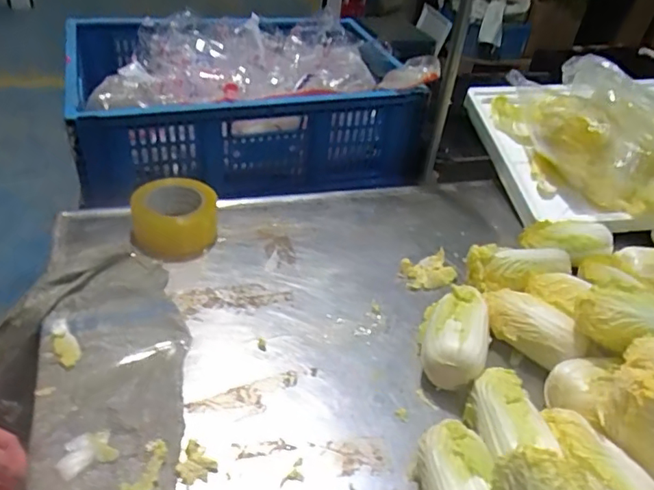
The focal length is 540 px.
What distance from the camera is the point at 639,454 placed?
0.518 meters

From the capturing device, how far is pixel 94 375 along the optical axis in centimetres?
58.4

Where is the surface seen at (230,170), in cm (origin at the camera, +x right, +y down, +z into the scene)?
(-16.7, -13.0, 92.8)

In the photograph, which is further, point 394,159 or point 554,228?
point 394,159

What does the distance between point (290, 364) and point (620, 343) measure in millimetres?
366

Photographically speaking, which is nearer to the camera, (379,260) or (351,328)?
(351,328)

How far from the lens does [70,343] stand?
0.610 meters

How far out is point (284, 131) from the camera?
90.0 cm

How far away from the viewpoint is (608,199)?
0.859m

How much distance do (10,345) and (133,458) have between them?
238mm

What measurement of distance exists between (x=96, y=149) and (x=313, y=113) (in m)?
0.340

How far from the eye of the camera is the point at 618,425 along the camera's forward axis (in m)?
0.511

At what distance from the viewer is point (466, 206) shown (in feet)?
3.162

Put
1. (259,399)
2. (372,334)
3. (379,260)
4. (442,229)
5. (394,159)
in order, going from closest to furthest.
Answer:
1. (259,399)
2. (372,334)
3. (379,260)
4. (442,229)
5. (394,159)

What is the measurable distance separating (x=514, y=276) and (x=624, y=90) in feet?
1.263

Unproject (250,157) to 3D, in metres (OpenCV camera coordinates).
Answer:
(-0.132, -0.152, 0.924)

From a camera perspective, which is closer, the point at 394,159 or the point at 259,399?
the point at 259,399

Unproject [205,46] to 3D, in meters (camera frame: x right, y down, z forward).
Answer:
(-0.216, -0.354, 0.955)

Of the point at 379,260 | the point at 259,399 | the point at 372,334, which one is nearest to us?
the point at 259,399

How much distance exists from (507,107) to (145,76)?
65.8 cm

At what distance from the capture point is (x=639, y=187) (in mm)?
818

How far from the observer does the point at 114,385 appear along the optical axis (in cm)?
57.3

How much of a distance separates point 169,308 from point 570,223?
1.988 ft
